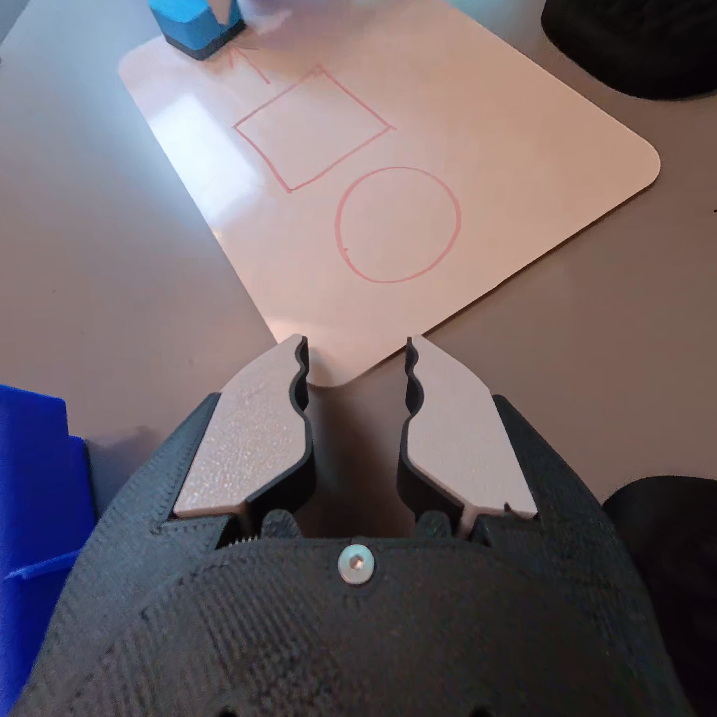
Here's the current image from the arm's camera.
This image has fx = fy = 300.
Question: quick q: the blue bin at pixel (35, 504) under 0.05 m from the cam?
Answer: no

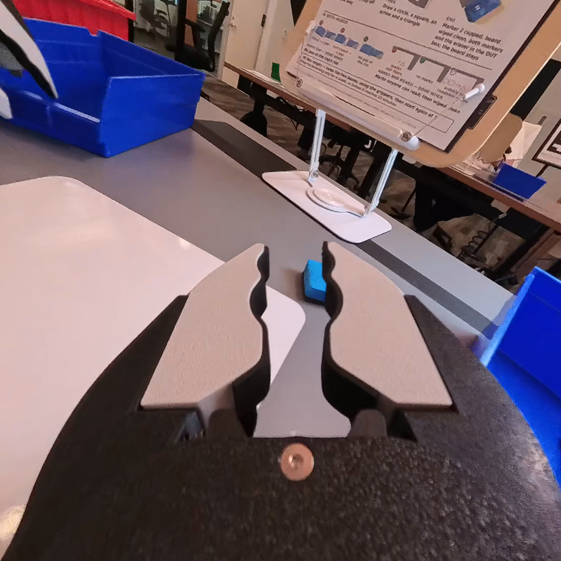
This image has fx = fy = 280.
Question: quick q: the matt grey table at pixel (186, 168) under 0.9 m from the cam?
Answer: yes

